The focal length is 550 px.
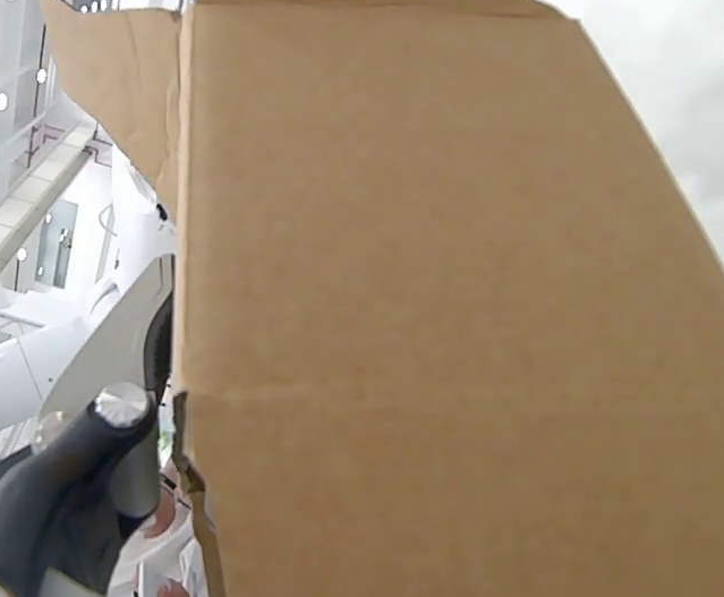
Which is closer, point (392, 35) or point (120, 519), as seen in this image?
point (120, 519)

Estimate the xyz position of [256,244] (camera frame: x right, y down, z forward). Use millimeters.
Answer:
(-14, -8, 72)

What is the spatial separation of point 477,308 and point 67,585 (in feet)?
0.199

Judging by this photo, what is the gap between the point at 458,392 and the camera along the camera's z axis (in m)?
0.070

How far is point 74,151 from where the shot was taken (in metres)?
5.765

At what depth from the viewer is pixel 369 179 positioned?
85mm

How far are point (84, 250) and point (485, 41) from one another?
21.163 feet

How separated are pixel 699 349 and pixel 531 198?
0.029m

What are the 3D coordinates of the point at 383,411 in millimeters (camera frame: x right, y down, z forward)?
(2, 13, 67)

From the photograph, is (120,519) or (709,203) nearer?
(120,519)

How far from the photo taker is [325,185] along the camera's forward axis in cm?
8.2

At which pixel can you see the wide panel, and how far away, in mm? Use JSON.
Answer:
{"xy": [471, 380], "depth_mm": 71}

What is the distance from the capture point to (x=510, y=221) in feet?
0.281

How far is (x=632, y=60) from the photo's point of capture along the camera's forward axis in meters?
0.365

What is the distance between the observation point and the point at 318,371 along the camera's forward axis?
0.215ft

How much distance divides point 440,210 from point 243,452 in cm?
4.5

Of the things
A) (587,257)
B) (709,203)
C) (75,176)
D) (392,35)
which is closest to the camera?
(587,257)

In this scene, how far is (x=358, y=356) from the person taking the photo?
6.8 centimetres
